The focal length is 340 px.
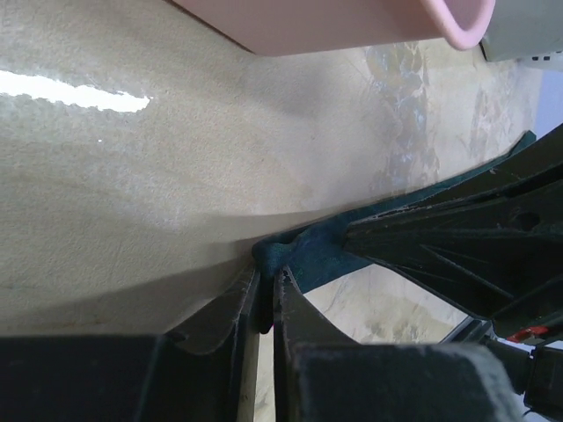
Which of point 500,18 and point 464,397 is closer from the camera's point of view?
point 464,397

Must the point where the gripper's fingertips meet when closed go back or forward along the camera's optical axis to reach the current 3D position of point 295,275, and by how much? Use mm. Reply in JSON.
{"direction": "forward", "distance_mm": 27}

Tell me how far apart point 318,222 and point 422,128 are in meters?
0.150

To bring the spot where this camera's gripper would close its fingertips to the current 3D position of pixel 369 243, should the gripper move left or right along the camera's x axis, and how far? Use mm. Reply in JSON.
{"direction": "right", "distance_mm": 48}

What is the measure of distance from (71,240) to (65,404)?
3.57 inches

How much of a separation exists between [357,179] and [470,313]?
0.327 feet

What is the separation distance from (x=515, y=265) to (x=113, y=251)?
0.166 meters

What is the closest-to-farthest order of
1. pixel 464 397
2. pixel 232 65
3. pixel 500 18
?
pixel 464 397 → pixel 232 65 → pixel 500 18

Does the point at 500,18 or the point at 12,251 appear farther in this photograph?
the point at 500,18

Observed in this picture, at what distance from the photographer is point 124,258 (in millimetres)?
119

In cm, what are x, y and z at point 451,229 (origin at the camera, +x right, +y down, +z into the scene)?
(7.0, 0.7, 14.5)

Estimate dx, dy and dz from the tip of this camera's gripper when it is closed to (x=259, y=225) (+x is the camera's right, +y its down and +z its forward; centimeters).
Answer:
(-0.5, -1.9, 1.6)

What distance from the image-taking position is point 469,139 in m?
0.376

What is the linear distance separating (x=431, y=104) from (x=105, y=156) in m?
0.266

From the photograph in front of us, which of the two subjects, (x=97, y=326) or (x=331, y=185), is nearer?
(x=97, y=326)

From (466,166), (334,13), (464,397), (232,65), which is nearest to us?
(464,397)

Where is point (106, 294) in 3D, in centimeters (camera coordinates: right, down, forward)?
(-6.2, 2.7, 11.6)

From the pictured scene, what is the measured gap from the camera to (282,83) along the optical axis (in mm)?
162

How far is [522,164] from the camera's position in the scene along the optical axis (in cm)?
14.0

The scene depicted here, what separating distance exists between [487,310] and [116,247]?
0.166m

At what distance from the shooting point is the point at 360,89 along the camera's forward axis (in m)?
0.209

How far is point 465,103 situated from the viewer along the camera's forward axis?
1.150 ft

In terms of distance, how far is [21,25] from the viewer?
0.091 metres

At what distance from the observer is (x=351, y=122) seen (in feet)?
0.682

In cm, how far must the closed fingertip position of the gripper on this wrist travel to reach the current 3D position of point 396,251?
6.4

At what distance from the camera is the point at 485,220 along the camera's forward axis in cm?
13.8

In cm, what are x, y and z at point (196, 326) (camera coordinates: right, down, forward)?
(-2.1, 2.6, 7.9)
